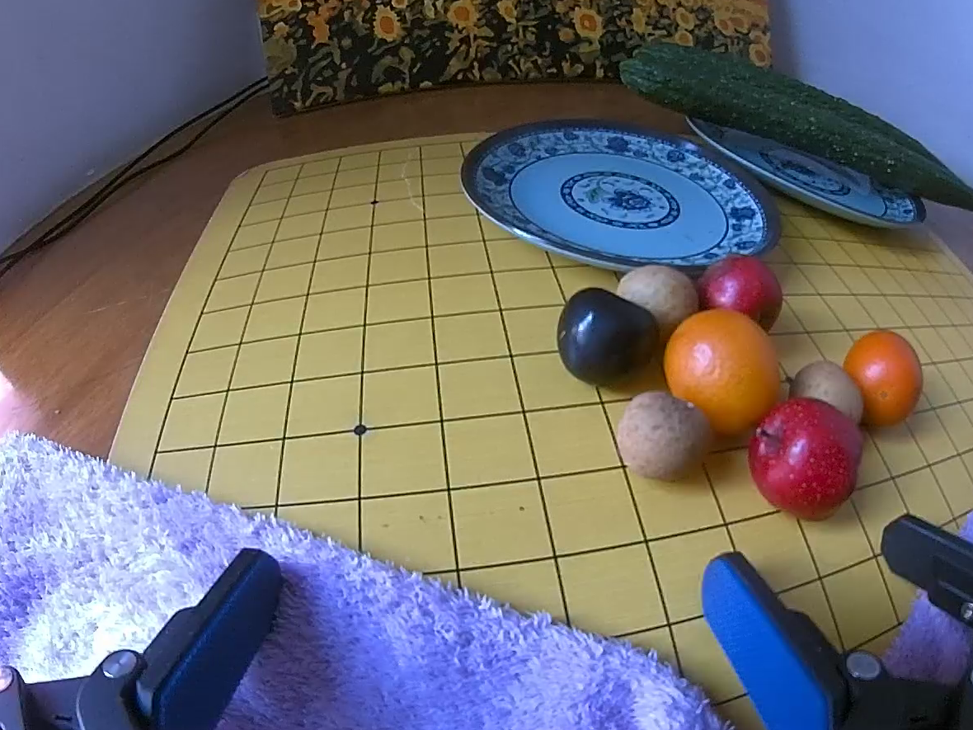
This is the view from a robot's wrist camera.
greater camera distance (the blue patterned plate located at 615,196, the dark fruit located at 605,334): The blue patterned plate.
the dark fruit located at 605,334 grasp width: 0.028 meters.
range to the orange located at 720,364: 0.123 meters.
